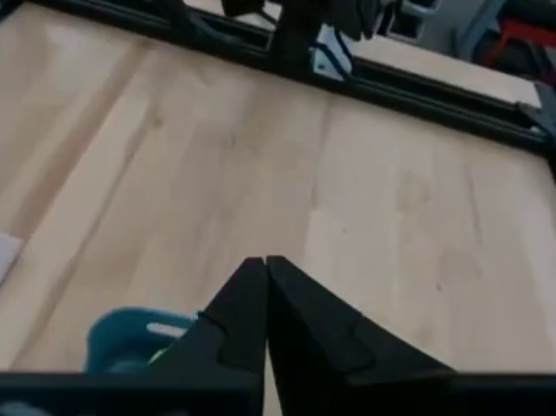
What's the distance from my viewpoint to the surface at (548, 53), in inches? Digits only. 107.9
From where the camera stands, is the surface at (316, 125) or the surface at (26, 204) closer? surface at (26, 204)
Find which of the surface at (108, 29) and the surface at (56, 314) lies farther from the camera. surface at (108, 29)
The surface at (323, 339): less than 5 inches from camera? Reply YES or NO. YES
